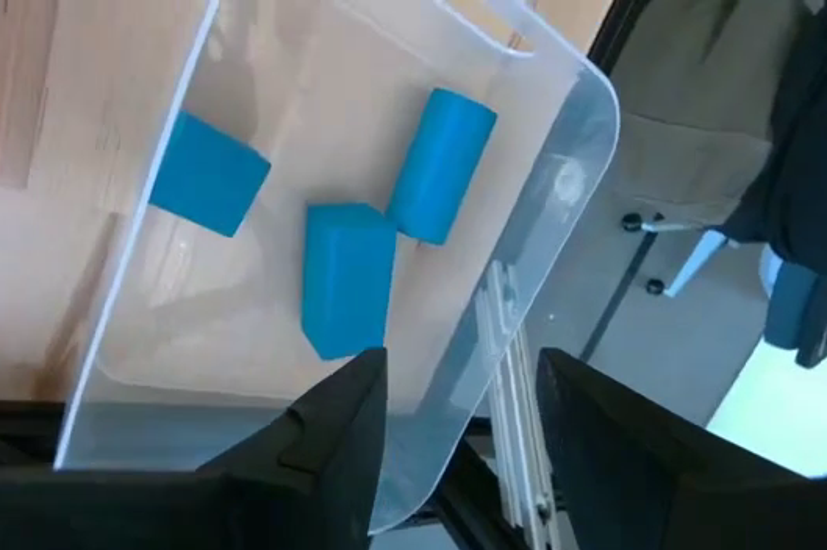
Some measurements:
### To get my fingers lined up with the white plastic bin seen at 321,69, which way and how far do I move sideways? Measure in cm.
left by 5.3 cm

### Work out how far left or right the small blue block seen at 213,171 is from the claw. Measure in cm.
left by 7.9 cm

### Determine whether the blue bar block seen at 457,119 is within 6 cm of the end-effector fingertips. (Y/N)
N

### On the wrist camera, does the arm need to shift up or down to be pointed dead at the small blue block seen at 213,171?
up

### To center the gripper's aim on the white plastic bin, which vertical direction in the camera picture?
up

### 20 cm forward along the gripper axis — would that still leave it short of the white plastic bin? (Y/N)
N

### In the approach direction, what's the distance between the fingertips and the small blue block seen at 213,171? Measure in cm.
7.2 cm

